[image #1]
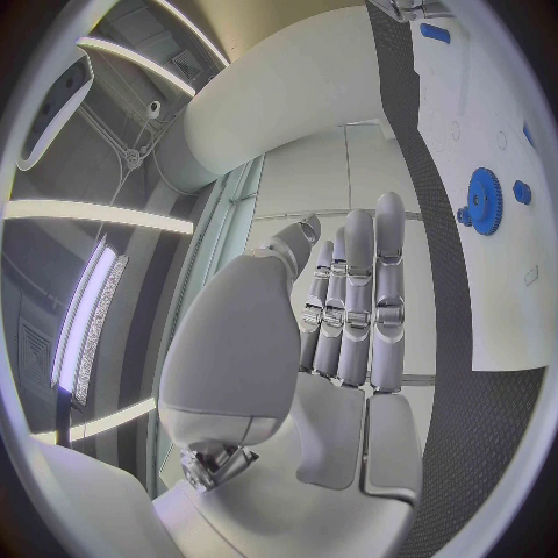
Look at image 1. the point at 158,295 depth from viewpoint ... 147.8 cm.
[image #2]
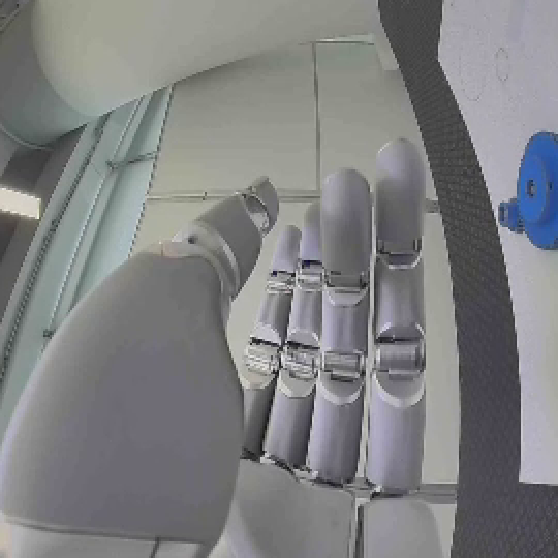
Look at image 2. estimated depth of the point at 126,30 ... 94.3 cm.
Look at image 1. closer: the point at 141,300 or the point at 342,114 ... The point at 342,114.
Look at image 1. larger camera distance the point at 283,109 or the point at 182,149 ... The point at 182,149.
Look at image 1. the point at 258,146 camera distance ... 115.6 cm.
